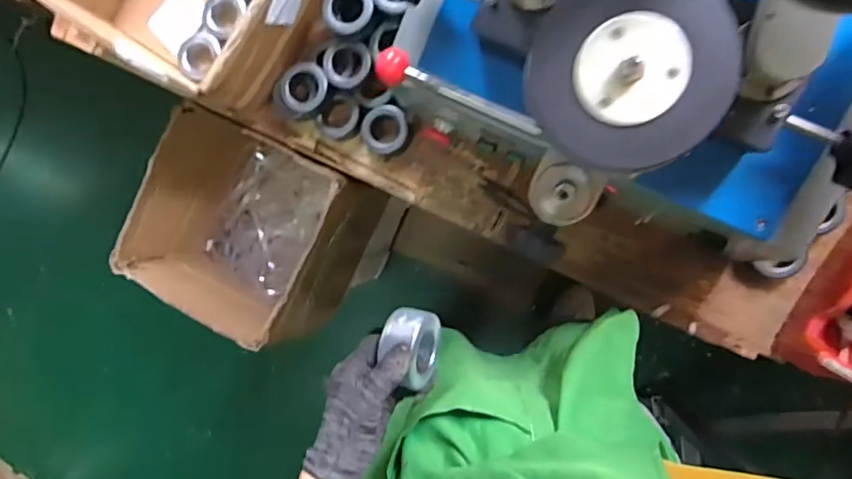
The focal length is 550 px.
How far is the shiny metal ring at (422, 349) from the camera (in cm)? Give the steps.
Edges: (416, 308), (401, 386)
Actual span ~ 7.5 cm
Span in pixels = sqrt((416 - 401)**2 + (386 - 308)**2) = 79 px
Depth = focal length * actual span / span in pixels = 550 * 7.5 / 79 = 52.2 cm
